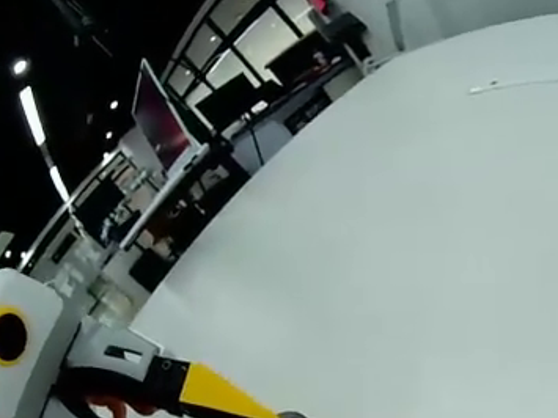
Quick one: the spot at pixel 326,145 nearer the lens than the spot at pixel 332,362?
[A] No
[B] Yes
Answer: A
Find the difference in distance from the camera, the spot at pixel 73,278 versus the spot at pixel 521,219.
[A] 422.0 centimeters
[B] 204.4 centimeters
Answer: A
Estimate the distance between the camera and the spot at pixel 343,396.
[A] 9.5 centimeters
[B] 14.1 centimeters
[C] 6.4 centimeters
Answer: B
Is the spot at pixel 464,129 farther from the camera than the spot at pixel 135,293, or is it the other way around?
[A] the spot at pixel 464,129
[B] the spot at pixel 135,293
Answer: B
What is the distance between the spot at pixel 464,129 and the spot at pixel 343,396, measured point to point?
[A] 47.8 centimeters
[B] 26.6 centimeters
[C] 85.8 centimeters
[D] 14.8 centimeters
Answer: B
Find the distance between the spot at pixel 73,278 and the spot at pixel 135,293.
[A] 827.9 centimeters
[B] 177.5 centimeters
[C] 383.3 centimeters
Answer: B
